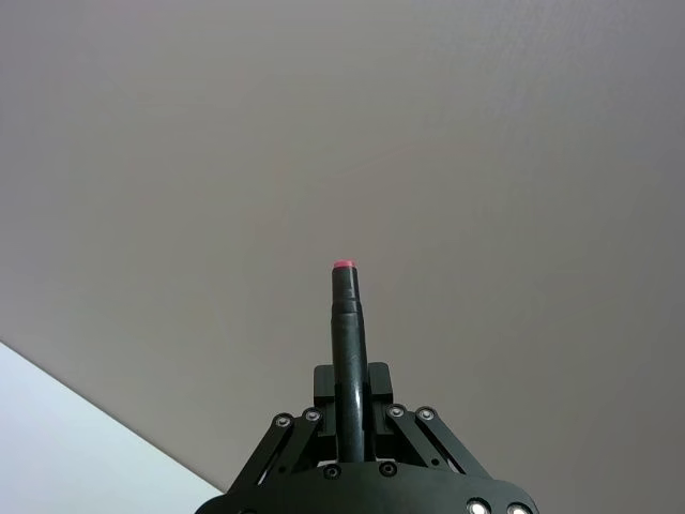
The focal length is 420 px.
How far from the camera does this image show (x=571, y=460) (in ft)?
0.89

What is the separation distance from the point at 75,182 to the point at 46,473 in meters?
0.25

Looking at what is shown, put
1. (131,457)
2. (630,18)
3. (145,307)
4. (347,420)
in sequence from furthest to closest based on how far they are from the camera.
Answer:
1. (145,307)
2. (131,457)
3. (630,18)
4. (347,420)

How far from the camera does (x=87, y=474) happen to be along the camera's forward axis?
1.027 feet

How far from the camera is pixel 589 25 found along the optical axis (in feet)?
0.86

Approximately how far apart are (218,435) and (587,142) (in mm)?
354

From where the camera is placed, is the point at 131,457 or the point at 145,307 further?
the point at 145,307

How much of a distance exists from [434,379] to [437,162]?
15.3cm

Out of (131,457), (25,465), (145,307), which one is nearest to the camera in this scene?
(25,465)

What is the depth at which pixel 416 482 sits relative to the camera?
100mm

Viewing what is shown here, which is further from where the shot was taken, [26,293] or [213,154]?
[26,293]

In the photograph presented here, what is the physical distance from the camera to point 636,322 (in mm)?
257

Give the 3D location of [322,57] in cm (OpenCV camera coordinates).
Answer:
(-1.3, -15.2, 32.0)

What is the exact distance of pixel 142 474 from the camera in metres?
0.33

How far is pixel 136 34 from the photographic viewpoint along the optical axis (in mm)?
375

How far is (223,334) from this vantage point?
352 mm

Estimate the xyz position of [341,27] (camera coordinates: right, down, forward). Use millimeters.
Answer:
(2, -173, 314)

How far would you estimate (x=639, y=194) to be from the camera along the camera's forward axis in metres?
0.26

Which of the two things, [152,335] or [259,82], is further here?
[152,335]

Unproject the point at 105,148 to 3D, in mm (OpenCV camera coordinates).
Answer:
(-218, -101, 389)

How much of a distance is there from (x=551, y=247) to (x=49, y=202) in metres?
0.45

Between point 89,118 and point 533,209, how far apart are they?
0.40 meters

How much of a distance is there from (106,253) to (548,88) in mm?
387
